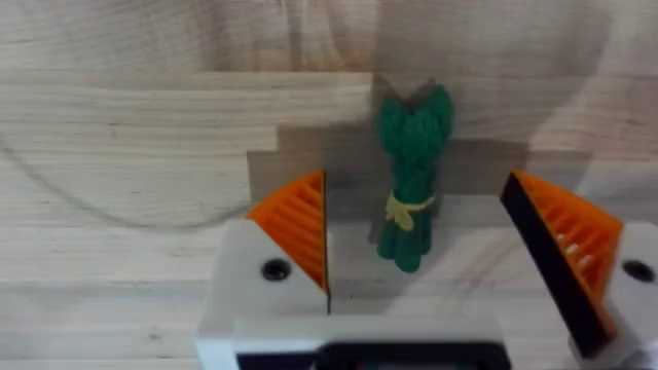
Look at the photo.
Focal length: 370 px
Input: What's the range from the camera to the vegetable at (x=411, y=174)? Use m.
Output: 0.183m
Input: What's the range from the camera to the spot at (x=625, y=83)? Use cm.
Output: 17.8cm
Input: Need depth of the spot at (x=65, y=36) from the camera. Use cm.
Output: 16.7cm
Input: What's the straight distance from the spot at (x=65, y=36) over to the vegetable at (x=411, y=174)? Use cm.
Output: 17.0cm
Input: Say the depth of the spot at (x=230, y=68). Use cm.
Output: 17.4cm
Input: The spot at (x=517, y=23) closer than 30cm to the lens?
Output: yes
